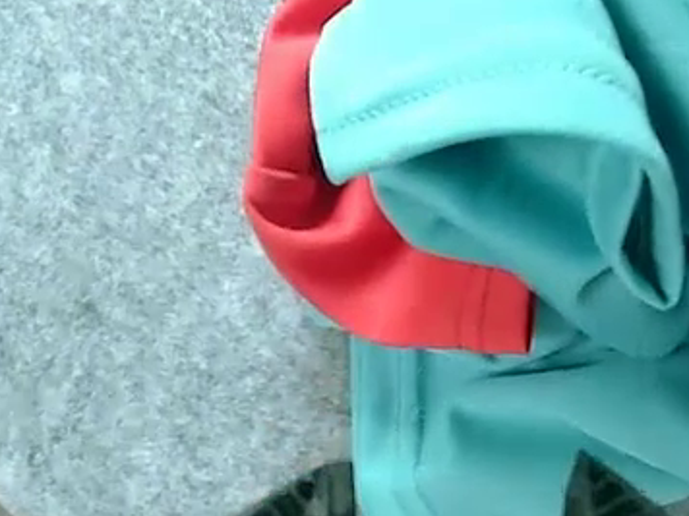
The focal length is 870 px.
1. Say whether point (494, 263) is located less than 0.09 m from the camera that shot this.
no
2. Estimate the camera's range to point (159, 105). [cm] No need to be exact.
Somewhere near 30 cm.
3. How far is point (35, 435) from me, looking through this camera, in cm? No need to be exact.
31 cm from the camera.
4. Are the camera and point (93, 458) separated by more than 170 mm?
yes
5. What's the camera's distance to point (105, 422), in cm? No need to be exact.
It's 30 cm away.
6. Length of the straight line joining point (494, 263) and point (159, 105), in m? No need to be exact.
Around 0.15 m, point to point.
